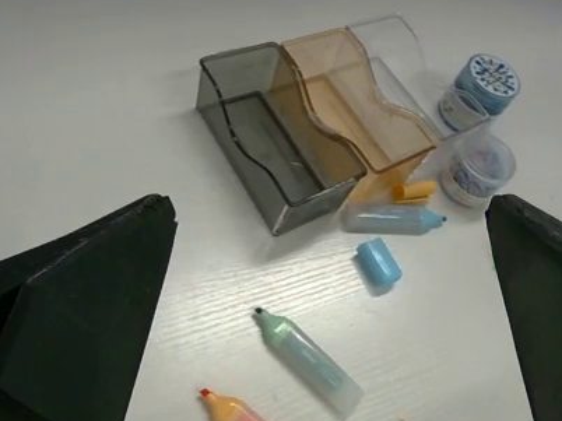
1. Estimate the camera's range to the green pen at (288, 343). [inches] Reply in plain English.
The estimated depth of the green pen at (288, 343) from the camera is 16.1 in.
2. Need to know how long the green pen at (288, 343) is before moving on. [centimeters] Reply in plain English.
From one end to the other, the green pen at (288, 343) is roughly 10.4 cm.
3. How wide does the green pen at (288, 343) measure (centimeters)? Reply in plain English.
The green pen at (288, 343) is roughly 2.5 cm across.
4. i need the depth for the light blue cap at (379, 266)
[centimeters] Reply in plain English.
The depth of the light blue cap at (379, 266) is 46.4 cm.
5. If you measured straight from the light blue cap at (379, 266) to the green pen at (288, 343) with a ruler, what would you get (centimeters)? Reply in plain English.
Straight-line distance, the light blue cap at (379, 266) to the green pen at (288, 343): 10.1 cm.
